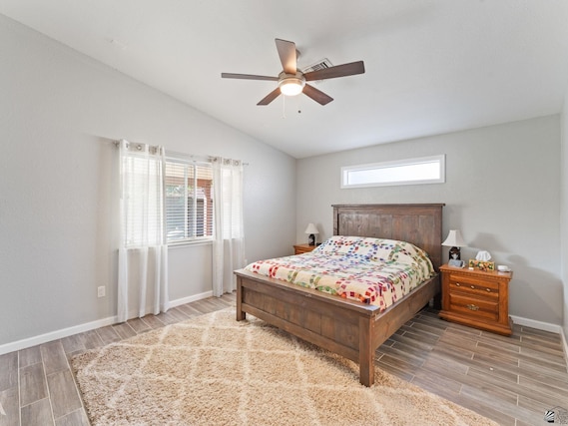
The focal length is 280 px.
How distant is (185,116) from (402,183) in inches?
135

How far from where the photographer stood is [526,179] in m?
3.41

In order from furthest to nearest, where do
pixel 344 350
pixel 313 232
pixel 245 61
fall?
pixel 313 232, pixel 245 61, pixel 344 350

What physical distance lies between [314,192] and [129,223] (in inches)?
133

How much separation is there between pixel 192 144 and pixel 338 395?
3.56 metres

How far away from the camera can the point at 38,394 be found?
2003 mm

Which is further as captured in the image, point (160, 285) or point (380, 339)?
point (160, 285)

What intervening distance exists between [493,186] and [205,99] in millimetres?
3953

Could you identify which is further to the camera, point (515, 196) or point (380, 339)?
point (515, 196)

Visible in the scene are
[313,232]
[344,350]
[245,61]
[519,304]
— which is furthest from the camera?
[313,232]

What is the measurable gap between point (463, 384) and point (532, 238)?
213 cm

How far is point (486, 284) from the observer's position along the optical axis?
3.25m

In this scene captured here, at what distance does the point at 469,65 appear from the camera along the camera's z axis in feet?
8.48

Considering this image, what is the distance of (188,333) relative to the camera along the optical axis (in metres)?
3.01

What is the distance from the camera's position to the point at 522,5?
1.97 metres

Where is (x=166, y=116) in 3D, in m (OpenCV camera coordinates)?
(-1.65, -1.34, 3.75)

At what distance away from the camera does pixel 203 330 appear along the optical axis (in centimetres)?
308

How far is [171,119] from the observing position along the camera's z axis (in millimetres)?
3802

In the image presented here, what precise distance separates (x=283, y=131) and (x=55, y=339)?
4.00 metres

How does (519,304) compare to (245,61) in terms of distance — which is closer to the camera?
(245,61)

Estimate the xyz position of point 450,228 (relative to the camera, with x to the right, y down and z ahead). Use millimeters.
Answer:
(2300, 223, 3941)

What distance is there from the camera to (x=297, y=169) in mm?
5809

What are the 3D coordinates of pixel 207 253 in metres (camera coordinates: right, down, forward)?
(-1.23, 0.65, 4.30)
